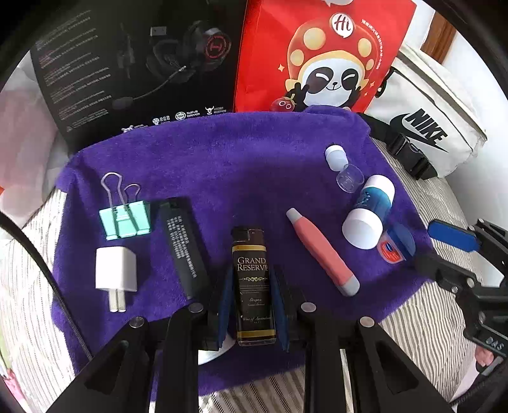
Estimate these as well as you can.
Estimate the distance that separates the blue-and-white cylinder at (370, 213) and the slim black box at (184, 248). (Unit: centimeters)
It comes to 14.7cm.
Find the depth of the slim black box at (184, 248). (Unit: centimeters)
About 13.1cm from the camera.
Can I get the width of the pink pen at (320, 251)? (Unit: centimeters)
It measures about 1.7cm.
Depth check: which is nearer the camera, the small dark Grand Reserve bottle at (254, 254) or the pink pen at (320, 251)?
Closer: the small dark Grand Reserve bottle
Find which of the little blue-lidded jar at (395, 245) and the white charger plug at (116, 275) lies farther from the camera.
The little blue-lidded jar is the farther one.
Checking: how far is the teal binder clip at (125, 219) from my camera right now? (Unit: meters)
Its depth is about 0.130m.
